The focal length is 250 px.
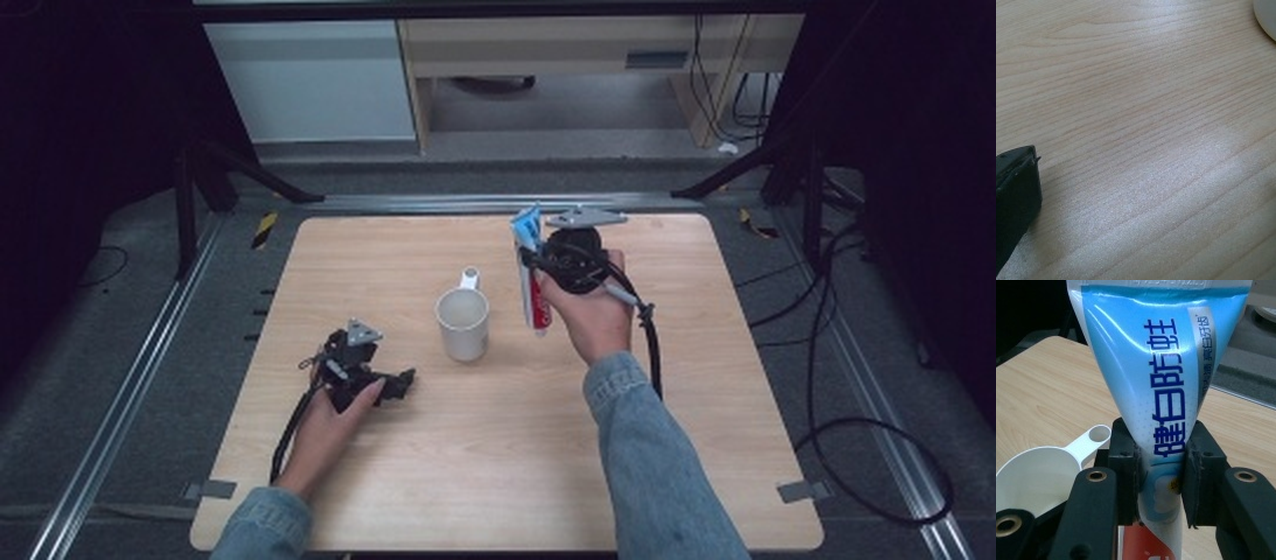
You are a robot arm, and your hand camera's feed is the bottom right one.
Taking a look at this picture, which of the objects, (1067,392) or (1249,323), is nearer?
(1067,392)

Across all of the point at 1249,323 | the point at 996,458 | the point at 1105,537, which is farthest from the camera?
the point at 1249,323

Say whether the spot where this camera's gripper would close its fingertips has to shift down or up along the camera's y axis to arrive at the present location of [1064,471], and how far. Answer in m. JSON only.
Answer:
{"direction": "down", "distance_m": 0.043}

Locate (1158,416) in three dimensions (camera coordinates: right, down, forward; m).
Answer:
(0.007, -0.001, 0.081)

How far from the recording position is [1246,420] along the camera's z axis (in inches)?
14.45

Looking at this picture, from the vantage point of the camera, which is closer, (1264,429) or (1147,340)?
(1147,340)

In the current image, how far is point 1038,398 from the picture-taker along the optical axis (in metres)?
0.424

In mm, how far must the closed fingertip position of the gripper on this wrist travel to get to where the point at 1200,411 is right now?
287

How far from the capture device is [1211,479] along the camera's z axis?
7.7cm

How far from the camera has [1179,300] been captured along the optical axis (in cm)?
8.0

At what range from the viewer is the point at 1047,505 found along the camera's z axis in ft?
0.870

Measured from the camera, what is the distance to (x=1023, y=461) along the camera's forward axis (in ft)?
0.729

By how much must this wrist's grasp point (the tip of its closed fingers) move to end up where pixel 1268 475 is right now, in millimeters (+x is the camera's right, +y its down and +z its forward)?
(150, 60, 190)

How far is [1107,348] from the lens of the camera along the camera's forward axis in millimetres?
78

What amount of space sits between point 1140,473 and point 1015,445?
321 millimetres

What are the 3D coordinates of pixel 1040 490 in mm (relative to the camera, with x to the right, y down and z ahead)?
(-95, 70, 251)

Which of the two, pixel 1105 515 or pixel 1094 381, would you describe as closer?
pixel 1105 515

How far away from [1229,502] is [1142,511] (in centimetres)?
3.7

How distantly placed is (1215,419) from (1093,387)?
0.207 metres

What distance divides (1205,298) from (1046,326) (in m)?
1.800

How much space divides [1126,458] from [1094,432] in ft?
0.525

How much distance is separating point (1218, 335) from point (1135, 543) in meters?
0.082

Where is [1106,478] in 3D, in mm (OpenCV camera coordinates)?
(-8, 16, 69)

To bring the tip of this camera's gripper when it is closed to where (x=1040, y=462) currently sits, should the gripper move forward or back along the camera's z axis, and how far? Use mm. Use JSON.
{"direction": "forward", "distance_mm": 119}

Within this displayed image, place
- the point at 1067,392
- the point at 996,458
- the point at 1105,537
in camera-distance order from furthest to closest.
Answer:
1. the point at 1067,392
2. the point at 996,458
3. the point at 1105,537

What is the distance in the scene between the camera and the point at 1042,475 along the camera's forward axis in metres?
0.241

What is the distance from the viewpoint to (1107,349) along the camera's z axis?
0.255 feet
